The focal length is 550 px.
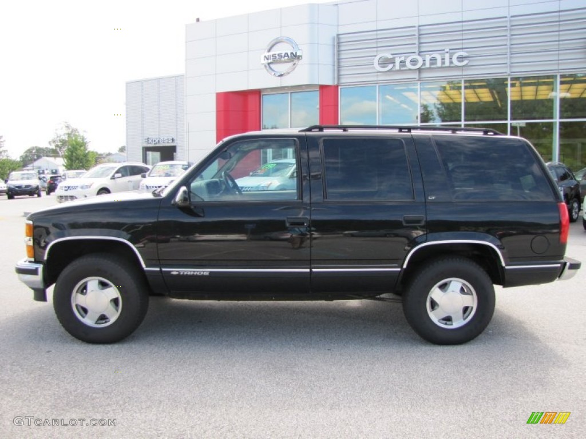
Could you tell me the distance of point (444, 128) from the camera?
16.6 feet

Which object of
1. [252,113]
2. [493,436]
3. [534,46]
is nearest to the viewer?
[493,436]

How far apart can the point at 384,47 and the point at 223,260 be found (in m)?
18.2

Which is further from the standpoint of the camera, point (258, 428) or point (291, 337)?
point (291, 337)

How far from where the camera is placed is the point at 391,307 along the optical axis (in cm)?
621

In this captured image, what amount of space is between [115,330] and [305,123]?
62.7ft

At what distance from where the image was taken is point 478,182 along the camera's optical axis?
15.8 ft

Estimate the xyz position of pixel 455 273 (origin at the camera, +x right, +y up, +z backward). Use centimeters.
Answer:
(140, -47, -471)

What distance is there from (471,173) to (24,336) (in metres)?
4.33

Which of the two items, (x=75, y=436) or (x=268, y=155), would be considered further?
(x=268, y=155)

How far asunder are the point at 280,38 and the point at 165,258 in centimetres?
1920

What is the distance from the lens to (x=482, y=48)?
1959 centimetres

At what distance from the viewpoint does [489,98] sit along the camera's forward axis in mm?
20156

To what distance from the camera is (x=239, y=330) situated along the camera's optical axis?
208 inches

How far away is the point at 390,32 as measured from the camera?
20781 mm

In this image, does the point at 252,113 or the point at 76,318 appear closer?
the point at 76,318

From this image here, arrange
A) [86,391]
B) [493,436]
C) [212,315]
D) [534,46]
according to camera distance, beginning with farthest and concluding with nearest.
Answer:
1. [534,46]
2. [212,315]
3. [86,391]
4. [493,436]

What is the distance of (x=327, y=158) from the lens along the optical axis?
478cm

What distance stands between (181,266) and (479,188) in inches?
106

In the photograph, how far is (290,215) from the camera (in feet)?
15.2

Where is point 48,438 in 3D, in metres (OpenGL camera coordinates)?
(-1.44, -1.29, -3.21)

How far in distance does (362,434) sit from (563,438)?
1.18m

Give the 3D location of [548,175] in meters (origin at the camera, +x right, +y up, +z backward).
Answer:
(2.26, 0.39, -4.84)
